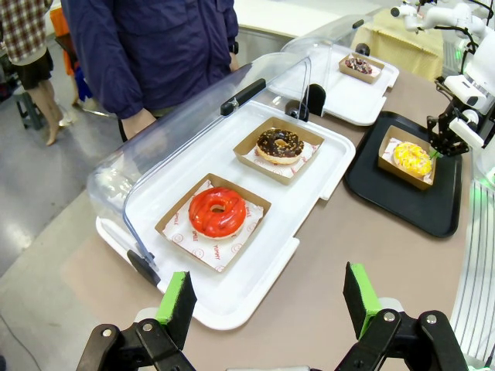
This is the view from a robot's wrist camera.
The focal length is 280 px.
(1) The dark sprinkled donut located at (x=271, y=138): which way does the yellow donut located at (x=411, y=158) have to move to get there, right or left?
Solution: Left
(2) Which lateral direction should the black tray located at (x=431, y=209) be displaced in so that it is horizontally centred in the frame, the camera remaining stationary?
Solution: Left
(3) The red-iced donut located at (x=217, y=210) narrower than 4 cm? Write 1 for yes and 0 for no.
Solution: 0
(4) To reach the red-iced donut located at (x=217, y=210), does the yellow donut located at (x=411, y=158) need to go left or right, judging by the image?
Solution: Left
